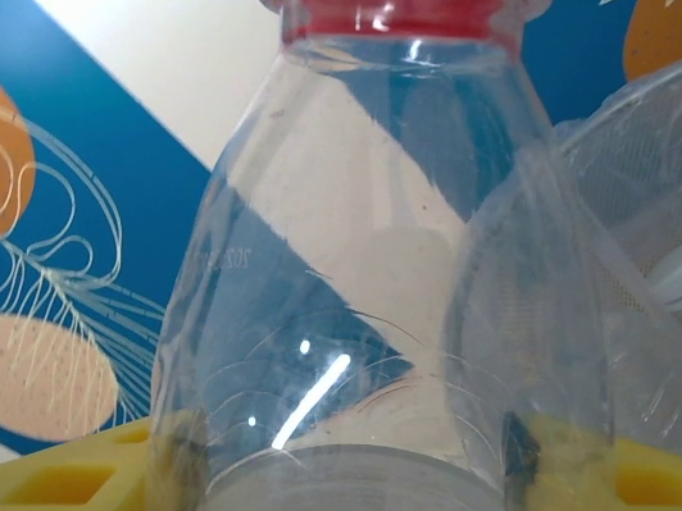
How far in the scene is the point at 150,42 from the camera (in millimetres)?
336

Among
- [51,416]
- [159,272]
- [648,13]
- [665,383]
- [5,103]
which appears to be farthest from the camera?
[51,416]

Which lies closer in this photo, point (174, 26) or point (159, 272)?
point (174, 26)

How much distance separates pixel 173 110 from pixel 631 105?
29.0 cm

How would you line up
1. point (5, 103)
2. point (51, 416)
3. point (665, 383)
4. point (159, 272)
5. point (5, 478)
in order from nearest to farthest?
point (5, 478) → point (665, 383) → point (5, 103) → point (159, 272) → point (51, 416)

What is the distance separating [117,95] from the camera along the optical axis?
0.354 m

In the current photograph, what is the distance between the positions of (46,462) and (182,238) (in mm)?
355

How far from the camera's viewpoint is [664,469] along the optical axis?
2.75 inches

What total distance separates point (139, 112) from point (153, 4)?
0.073 m

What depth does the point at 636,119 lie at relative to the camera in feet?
0.873

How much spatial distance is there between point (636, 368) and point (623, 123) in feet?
0.447

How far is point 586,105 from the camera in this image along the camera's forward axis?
352 millimetres

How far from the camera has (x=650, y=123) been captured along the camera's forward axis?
0.265 m

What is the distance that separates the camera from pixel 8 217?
404mm

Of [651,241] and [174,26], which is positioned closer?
[651,241]

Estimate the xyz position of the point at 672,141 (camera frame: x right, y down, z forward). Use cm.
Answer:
(17.8, -6.1, 26.5)

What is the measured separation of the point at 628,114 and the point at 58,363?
0.512 meters

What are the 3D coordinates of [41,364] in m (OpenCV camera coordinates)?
(-0.289, 0.105, 0.486)

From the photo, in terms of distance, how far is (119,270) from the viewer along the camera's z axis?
1.409 feet

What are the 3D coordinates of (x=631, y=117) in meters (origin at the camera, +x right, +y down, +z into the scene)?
(0.156, -0.074, 0.267)

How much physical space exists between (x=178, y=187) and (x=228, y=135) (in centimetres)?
6.0

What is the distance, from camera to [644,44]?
1.087 ft

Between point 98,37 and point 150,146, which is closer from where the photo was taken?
point 98,37
